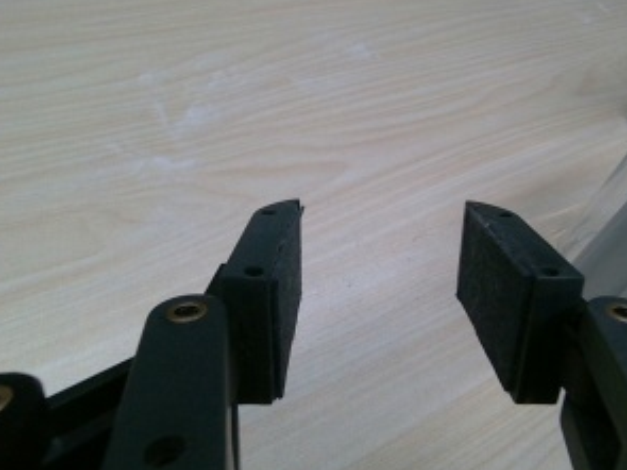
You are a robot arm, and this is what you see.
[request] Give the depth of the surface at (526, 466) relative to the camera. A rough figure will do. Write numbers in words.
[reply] Sixteen centimetres
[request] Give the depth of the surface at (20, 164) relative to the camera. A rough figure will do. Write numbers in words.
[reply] Twenty-three centimetres
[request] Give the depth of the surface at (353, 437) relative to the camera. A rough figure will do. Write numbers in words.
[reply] Sixteen centimetres
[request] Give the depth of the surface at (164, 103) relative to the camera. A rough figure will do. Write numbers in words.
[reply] Twenty-seven centimetres
